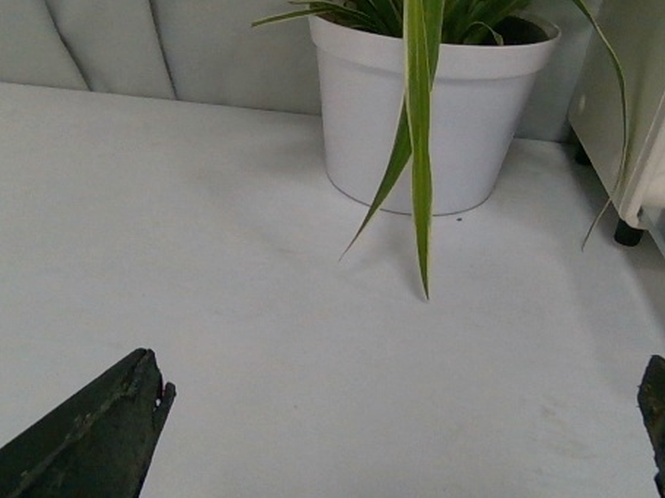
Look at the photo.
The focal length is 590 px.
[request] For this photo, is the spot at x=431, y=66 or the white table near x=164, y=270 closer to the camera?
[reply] The spot at x=431, y=66
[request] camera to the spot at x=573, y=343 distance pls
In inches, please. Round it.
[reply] Roughly 13 inches
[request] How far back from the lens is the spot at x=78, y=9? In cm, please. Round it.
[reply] Roughly 56 centimeters
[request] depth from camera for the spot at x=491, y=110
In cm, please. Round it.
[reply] Roughly 38 centimeters
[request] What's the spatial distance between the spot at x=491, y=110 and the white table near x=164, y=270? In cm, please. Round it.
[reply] Roughly 23 centimeters
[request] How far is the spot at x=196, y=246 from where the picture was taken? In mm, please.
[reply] Roughly 384 millimeters
